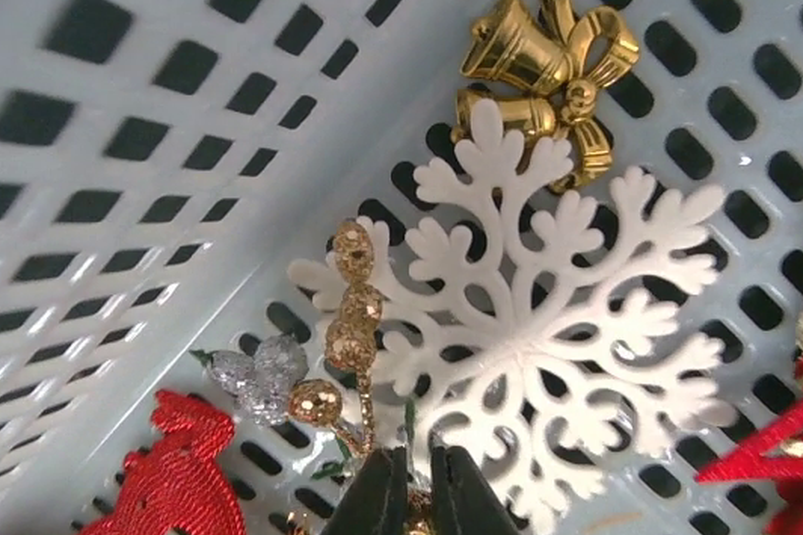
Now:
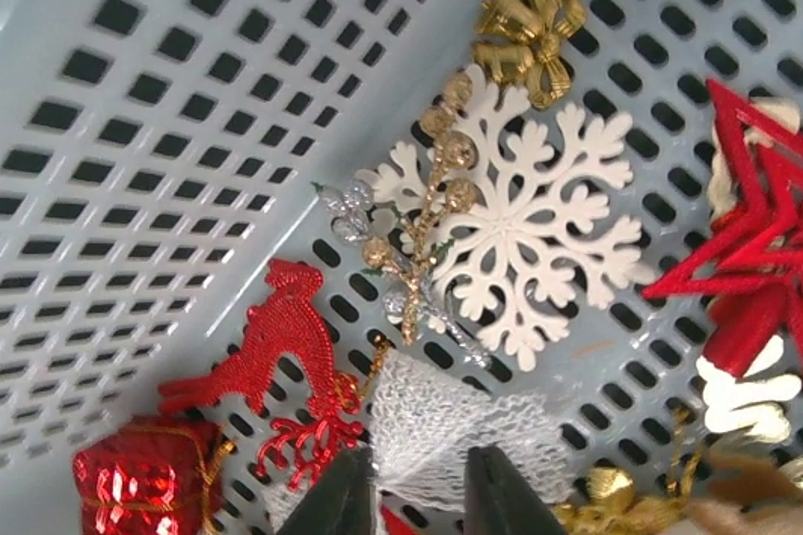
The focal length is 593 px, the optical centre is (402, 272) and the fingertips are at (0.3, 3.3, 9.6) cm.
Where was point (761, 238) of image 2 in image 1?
out of view
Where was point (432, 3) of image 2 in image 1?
[398, 26]
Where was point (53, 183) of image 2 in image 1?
out of view
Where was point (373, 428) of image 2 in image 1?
out of view
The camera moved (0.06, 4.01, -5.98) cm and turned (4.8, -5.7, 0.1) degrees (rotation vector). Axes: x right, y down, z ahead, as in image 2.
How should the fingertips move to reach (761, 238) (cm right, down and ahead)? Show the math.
In image 1: out of view, so can't triangulate
Depth ≈ 15.3 cm
Right of the camera = (x - centre x) × depth / focal length = (761 - 402) × 15.3 / 593 = 9.3 cm
Down from the camera = (y - centre y) × depth / focal length = (238 - 272) × 15.3 / 593 = -0.9 cm
Offset = (right, down, depth) - fingertips = (9.3, -0.9, 15.3) - (0.3, 3.3, 9.6) = (9.0, -4.2, 5.7) cm
Would the fingertips close on that exact spot? no
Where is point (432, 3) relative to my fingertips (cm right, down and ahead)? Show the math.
In image 1: (398, 26)
Lens distortion: small
With the camera's turn undone = (398, 26) rotated by (-4.8, 5.7, -0.1) degrees = (456, 82)
Shift in y = 82 - 3 = 79 px
Pixels from centre = 82 - 272 = -190 px
Depth = (focal length × move down - pixels from centre × move ahead) / shift = (593 × 4.01 - (-190) × (-5.98)) / 79 = (2377.93 - 1136.2) / 79 = 1241.73 / 79 = 15.7 cm
Right of the camera = (x - centre x) × depth / focal length = (432 - 402) × 15.7 / 593 = 0.8 cm
Down from the camera = (y - centre y) × depth / focal length = (3 - 272) × 15.7 / 593 = -7.1 cm
Offset = (right, down, depth) - fingertips = (0.8, -7.1, 15.7) - (0.3, 3.3, 9.6) = (0.5, -10.4, 6.1) cm
Would the fingertips close on that exact spot? no
